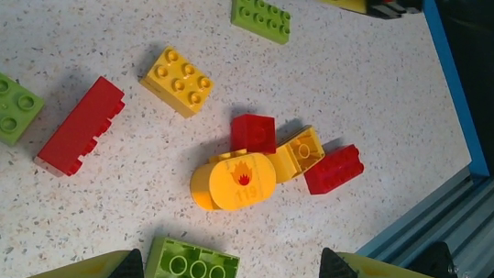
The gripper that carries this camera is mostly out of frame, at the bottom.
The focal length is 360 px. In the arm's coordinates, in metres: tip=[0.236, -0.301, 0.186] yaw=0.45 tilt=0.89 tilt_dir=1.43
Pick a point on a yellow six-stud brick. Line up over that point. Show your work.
Yellow six-stud brick: at (176, 81)
Where the gripper would land: (85, 239)
Offset right in the image ≈ 0.049 m
Offset up in the image ≈ 0.114 m
Image right, in the arm's axes = (cos(yaw), sin(yaw)) = (cos(0.45), sin(0.45)) = (0.900, 0.435)
Image up, in the arm's axes = (-sin(yaw), cos(yaw)) = (-0.435, 0.900)
Move = offset right · image right + offset up · image up = 0.049 · (0.900, 0.435) + 0.114 · (-0.435, 0.900) = (-0.005, 0.124) m
Goal = tip + move = (0.236, -0.301) + (-0.005, 0.124) = (0.231, -0.177) m
Length of the move = √((-0.005)² + 0.124²) = 0.124 m
Lined up before the move (within 0.02 m)? 0.124 ≥ 0.02, so no
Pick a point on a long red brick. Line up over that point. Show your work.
Long red brick: at (81, 125)
Where the gripper would land: (85, 239)
Offset right in the image ≈ -0.016 m
Offset up in the image ≈ 0.069 m
Image right, in the arm's axes = (cos(yaw), sin(yaw)) = (cos(0.45), sin(0.45)) = (0.900, 0.435)
Image up, in the arm's axes = (-sin(yaw), cos(yaw)) = (-0.435, 0.900)
Move = offset right · image right + offset up · image up = -0.016 · (0.900, 0.435) + 0.069 · (-0.435, 0.900) = (-0.044, 0.055) m
Goal = tip + move = (0.236, -0.301) + (-0.044, 0.055) = (0.192, -0.246) m
Length of the move = √((-0.044)² + 0.055²) = 0.070 m
Lined up before the move (within 0.02 m)? 0.070 ≥ 0.02, so no
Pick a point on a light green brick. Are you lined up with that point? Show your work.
Light green brick: at (193, 268)
Where the gripper would land: (85, 239)
Offset right in the image ≈ 0.073 m
Offset up in the image ≈ -0.021 m
Image right, in the arm's axes = (cos(yaw), sin(yaw)) = (cos(0.45), sin(0.45)) = (0.900, 0.435)
Image up, in the arm's axes = (-sin(yaw), cos(yaw)) = (-0.435, 0.900)
Move = offset right · image right + offset up · image up = 0.073 · (0.900, 0.435) + (-0.021) · (-0.435, 0.900) = (0.075, 0.013) m
Goal = tip + move = (0.236, -0.301) + (0.075, 0.013) = (0.311, -0.288) m
Length of the move = √(0.075² + 0.013²) = 0.076 m
Lined up (within 0.02 m)? 0.076 ≥ 0.02, so no
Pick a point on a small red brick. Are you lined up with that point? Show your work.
Small red brick: at (252, 132)
Where the gripper would land: (85, 239)
Offset right in the image ≈ 0.120 m
Offset up in the image ≈ 0.085 m
Image right, in the arm's axes = (cos(yaw), sin(yaw)) = (cos(0.45), sin(0.45)) = (0.900, 0.435)
Image up, in the arm's axes = (-sin(yaw), cos(yaw)) = (-0.435, 0.900)
Move = offset right · image right + offset up · image up = 0.120 · (0.900, 0.435) + 0.085 · (-0.435, 0.900) = (0.071, 0.129) m
Goal = tip + move = (0.236, -0.301) + (0.071, 0.129) = (0.307, -0.172) m
Length of the move = √(0.071² + 0.129²) = 0.147 m
Lined up (within 0.02 m)? 0.147 ≥ 0.02, so no
